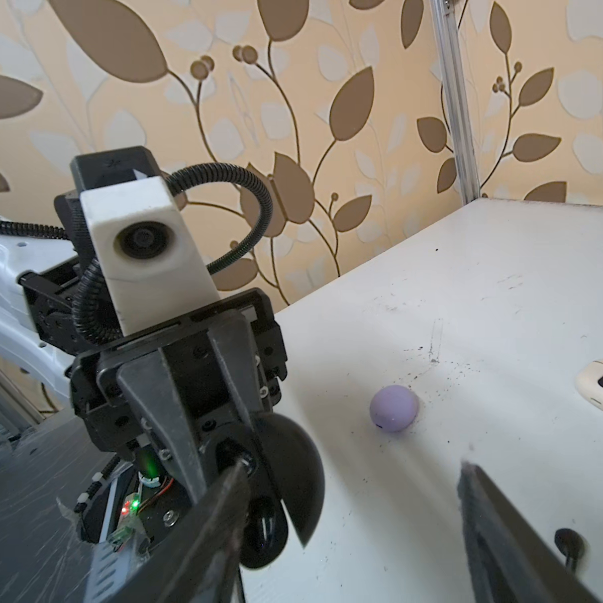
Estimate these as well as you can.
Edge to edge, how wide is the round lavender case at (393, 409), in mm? Approximately 47 millimetres.
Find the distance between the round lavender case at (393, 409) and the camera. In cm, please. Somewhere near 34.2 centimetres.
